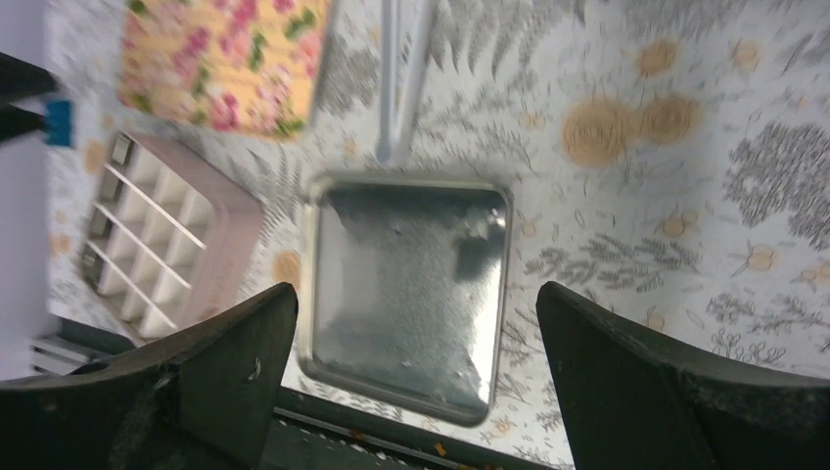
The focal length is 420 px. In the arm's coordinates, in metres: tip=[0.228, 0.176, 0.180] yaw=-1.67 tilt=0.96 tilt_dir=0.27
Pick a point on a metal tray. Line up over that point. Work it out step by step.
Metal tray: at (407, 235)
Going straight down, the gripper lands at: (531, 263)
Error right in the picture ≈ -0.100 m
Error up in the picture ≈ 0.021 m
Picture right, in the arm's axes = (cos(yaw), sin(yaw)) = (cos(-1.67), sin(-1.67)) = (-0.099, -0.995)
Picture up, in the arm's axes = (-sin(yaw), cos(yaw)) = (0.995, -0.099)
Move = error right × picture right + error up × picture up = -0.100 × (-0.099, -0.995) + 0.021 × (0.995, -0.099) = (0.031, 0.097) m
Goal = tip + move = (0.228, 0.176) + (0.031, 0.097) = (0.259, 0.273) m
Distance to move = √(0.031² + 0.097²) = 0.102 m
Lined up to begin with (within 0.02 m)? 0.102 ≥ 0.02, so no
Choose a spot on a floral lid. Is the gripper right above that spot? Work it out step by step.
Floral lid: at (220, 56)
Going straight down, the gripper lands at: (531, 263)
Error right in the picture ≈ -0.310 m
Error up in the picture ≈ 0.205 m
Picture right, in the arm's axes = (cos(yaw), sin(yaw)) = (cos(-1.67), sin(-1.67)) = (-0.099, -0.995)
Picture up, in the arm's axes = (-sin(yaw), cos(yaw)) = (0.995, -0.099)
Move = error right × picture right + error up × picture up = -0.310 × (-0.099, -0.995) + 0.205 × (0.995, -0.099) = (0.235, 0.288) m
Goal = tip + move = (0.228, 0.176) + (0.235, 0.288) = (0.463, 0.464) m
Distance to move = √(0.235² + 0.288²) = 0.372 m
Lined up (within 0.02 m)? 0.372 ≥ 0.02, so no
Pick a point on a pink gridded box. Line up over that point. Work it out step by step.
Pink gridded box: at (177, 219)
Going straight down, the gripper lands at: (531, 263)
Error right in the picture ≈ -0.316 m
Error up in the picture ≈ 0.037 m
Picture right, in the arm's axes = (cos(yaw), sin(yaw)) = (cos(-1.67), sin(-1.67)) = (-0.099, -0.995)
Picture up, in the arm's axes = (-sin(yaw), cos(yaw)) = (0.995, -0.099)
Move = error right × picture right + error up × picture up = -0.316 × (-0.099, -0.995) + 0.037 × (0.995, -0.099) = (0.068, 0.311) m
Goal = tip + move = (0.228, 0.176) + (0.068, 0.311) = (0.296, 0.487) m
Distance to move = √(0.068² + 0.311²) = 0.318 m
Lined up to begin with (within 0.02 m)? 0.318 ≥ 0.02, so no
